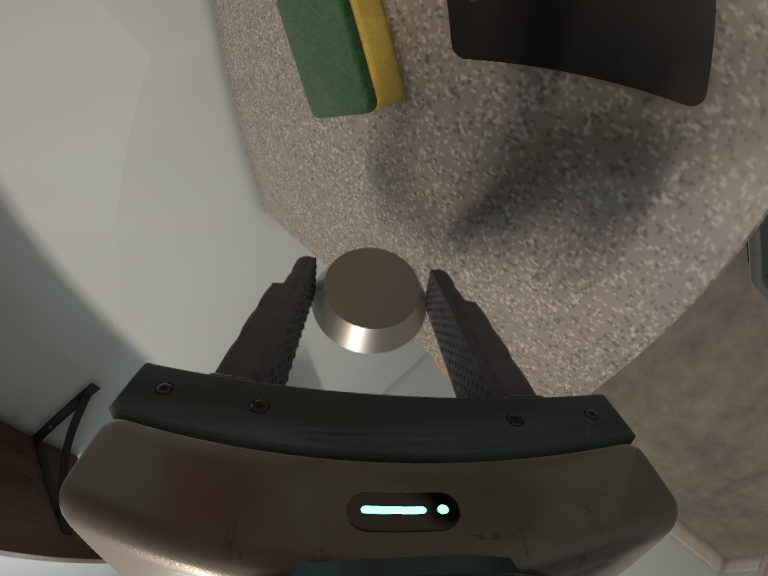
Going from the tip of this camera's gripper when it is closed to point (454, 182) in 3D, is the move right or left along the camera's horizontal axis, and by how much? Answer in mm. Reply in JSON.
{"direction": "right", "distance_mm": 51}

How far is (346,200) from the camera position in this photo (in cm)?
31.6

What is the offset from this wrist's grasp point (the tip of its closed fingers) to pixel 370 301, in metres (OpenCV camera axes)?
(0.000, 0.012, -0.015)

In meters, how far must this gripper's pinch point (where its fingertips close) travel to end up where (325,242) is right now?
0.219

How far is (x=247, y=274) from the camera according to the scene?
0.593 meters

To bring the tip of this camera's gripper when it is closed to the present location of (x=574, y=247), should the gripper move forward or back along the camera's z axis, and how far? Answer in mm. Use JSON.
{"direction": "back", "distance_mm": 43}

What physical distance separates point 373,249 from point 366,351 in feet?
0.208

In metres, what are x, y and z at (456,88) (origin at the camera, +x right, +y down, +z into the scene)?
(0.039, -0.107, 0.160)

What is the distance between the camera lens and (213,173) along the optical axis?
42.5 cm

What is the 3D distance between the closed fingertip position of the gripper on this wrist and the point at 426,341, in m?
0.176

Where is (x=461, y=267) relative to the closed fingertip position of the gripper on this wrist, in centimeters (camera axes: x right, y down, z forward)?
(6.5, -1.1, 4.2)

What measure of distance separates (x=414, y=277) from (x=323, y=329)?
0.203 ft

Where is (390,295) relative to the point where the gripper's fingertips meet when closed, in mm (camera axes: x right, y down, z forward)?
(11, 8, -11)

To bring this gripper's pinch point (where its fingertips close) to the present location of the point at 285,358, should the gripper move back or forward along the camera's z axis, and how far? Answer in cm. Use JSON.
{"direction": "back", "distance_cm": 8.4}

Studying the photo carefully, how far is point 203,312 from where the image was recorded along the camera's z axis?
55.9cm

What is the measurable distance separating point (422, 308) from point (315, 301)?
0.064 metres

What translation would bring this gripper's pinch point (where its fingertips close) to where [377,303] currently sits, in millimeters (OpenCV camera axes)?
(4, 13, -15)

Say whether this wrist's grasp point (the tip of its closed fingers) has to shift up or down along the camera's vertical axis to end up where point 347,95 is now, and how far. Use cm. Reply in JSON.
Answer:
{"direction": "up", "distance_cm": 10.8}

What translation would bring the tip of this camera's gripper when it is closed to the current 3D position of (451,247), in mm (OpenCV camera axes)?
(56, -25, 37)

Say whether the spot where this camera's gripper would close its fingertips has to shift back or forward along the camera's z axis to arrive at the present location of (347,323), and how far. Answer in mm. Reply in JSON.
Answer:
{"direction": "back", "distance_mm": 24}
